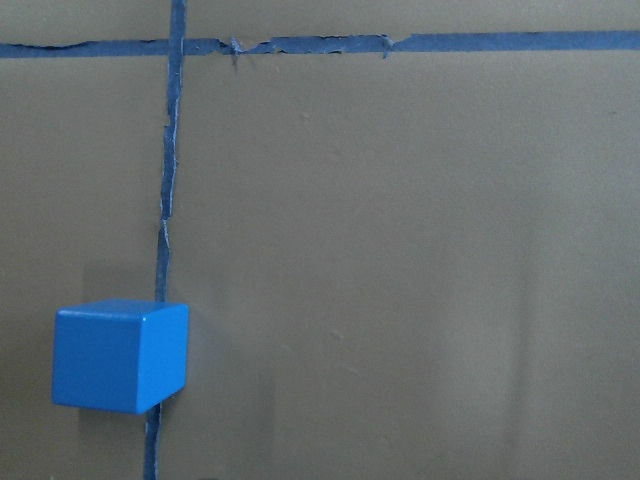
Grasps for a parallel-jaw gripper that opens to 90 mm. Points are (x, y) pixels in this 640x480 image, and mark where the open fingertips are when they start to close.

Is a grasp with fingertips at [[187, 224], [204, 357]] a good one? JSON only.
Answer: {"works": false, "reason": "slips"}

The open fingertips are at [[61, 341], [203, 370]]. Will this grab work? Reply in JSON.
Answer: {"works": true}

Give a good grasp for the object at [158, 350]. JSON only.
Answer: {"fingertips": [[107, 421], [122, 270]]}

